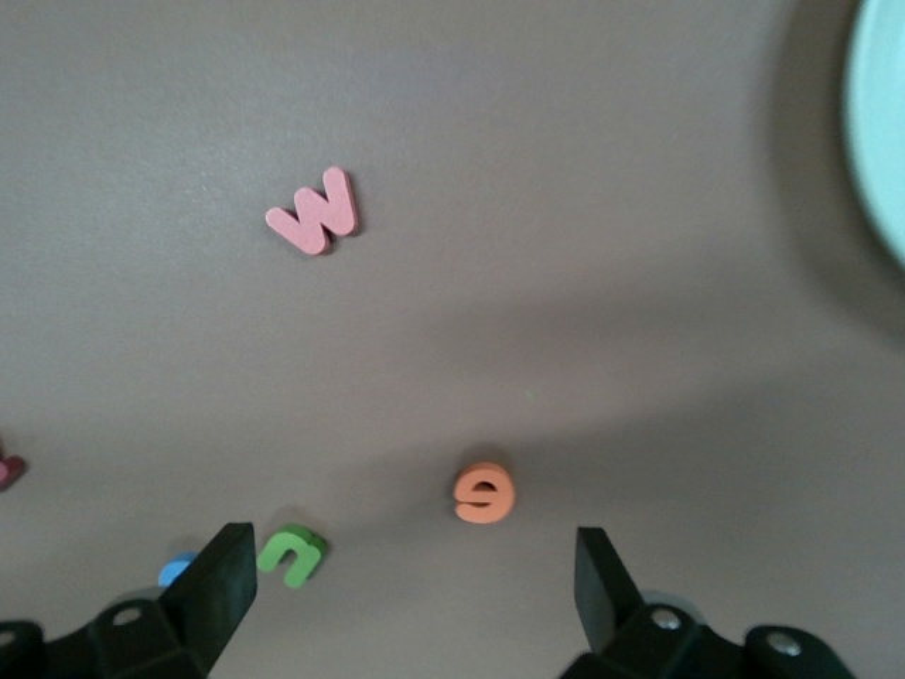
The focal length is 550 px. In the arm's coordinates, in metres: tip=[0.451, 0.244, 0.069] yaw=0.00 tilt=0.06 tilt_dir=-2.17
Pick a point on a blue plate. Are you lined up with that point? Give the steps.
Blue plate: pixel (874, 78)
Going straight down, the gripper lands at: (435, 450)
Gap right in the picture ≈ 0.161 m
Gap up in the picture ≈ 0.145 m
Picture right, in the arm's axes = (cos(yaw), sin(yaw)) = (cos(0.00), sin(0.00)) = (1.000, 0.000)
Picture up, in the arm's axes = (-sin(yaw), cos(yaw)) = (0.000, 1.000)
Move = gap right × picture right + gap up × picture up = 0.161 × (1.000, 0.000) + 0.145 × (0.000, 1.000) = (0.161, 0.145) m
Target = tip + move = (0.451, 0.244) + (0.161, 0.145) = (0.612, 0.389) m
Distance to move = √(0.161² + 0.145²) = 0.217 m
Lined up (within 0.02 m)? 0.217 ≥ 0.02, so no
